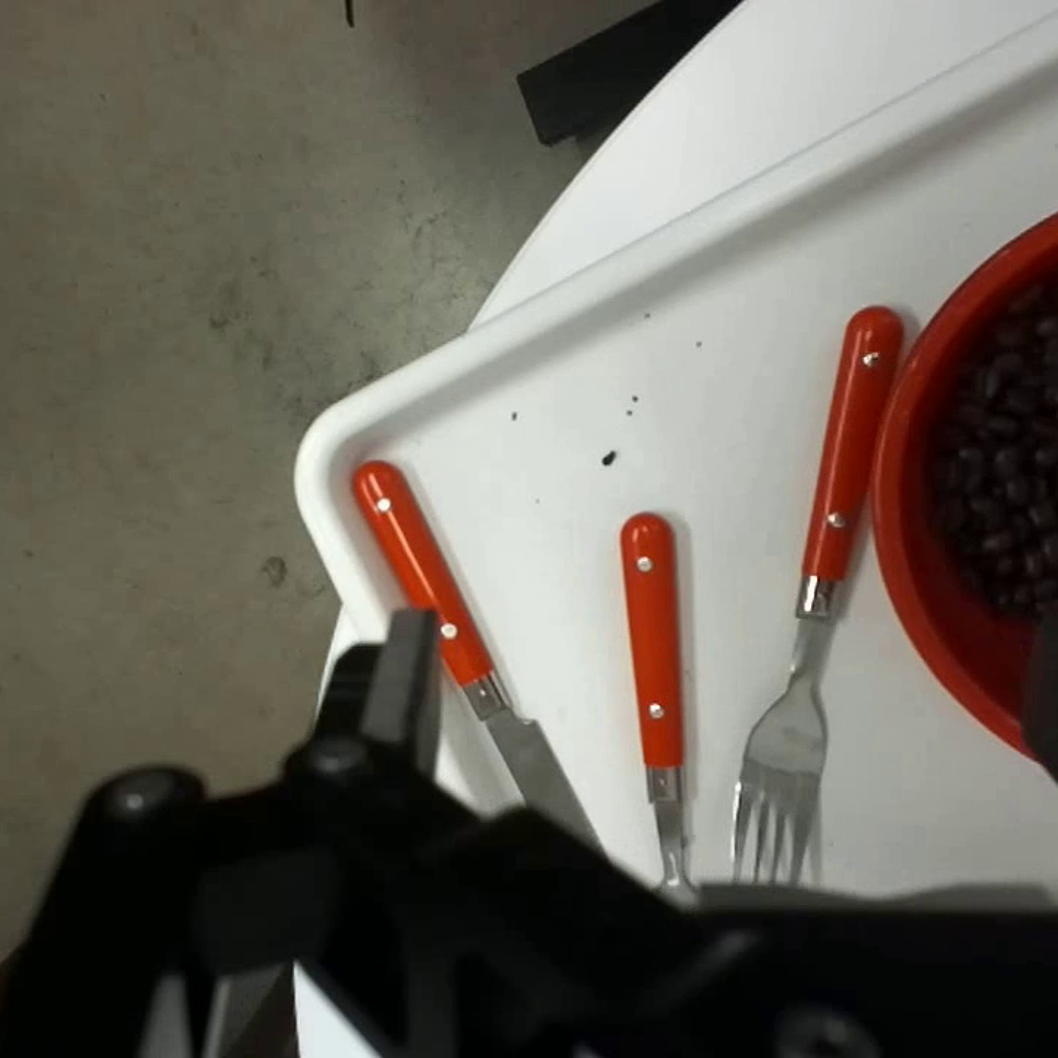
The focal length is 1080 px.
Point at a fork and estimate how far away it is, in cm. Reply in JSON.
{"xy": [783, 754], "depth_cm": 36.2}
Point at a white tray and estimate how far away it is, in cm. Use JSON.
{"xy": [660, 365], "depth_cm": 36.0}
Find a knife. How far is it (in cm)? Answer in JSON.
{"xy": [385, 501], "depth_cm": 37.9}
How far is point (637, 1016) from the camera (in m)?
0.076
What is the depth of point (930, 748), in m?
0.349
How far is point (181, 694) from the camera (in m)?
1.339
